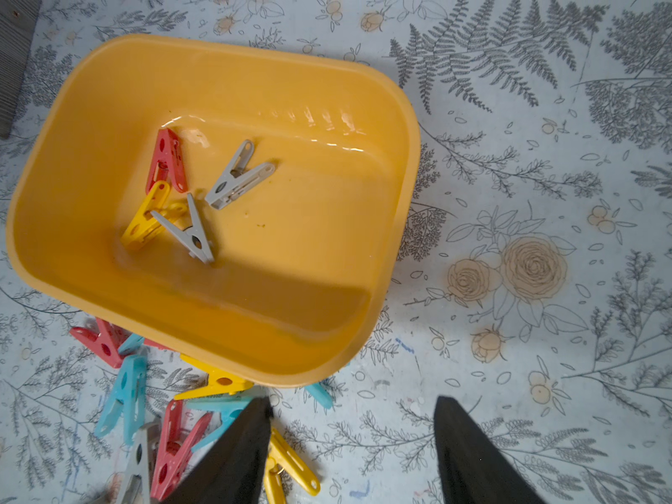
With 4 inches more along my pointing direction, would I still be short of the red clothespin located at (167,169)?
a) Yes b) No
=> a
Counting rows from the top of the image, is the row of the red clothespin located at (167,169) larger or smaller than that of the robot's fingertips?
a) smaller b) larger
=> a
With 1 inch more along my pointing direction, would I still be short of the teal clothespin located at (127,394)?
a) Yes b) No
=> a
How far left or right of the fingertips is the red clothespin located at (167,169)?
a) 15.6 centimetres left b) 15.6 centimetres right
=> a
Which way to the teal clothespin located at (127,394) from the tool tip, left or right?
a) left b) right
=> a
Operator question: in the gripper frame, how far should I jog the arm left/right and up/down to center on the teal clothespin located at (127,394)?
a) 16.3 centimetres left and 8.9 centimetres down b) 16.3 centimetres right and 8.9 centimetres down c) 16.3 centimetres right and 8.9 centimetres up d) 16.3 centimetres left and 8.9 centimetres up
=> a
